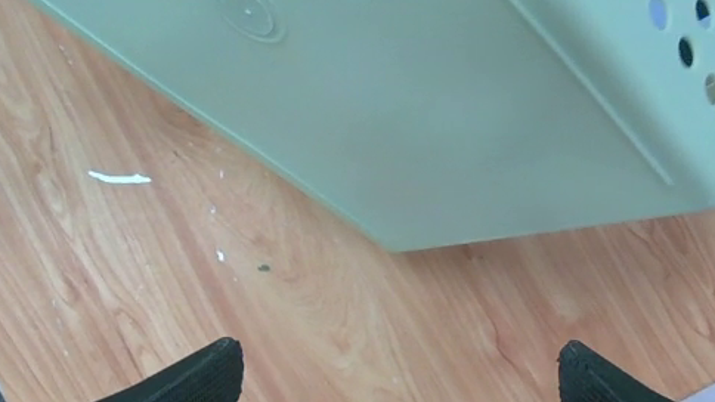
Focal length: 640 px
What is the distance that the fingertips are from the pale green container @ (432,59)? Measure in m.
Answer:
0.087
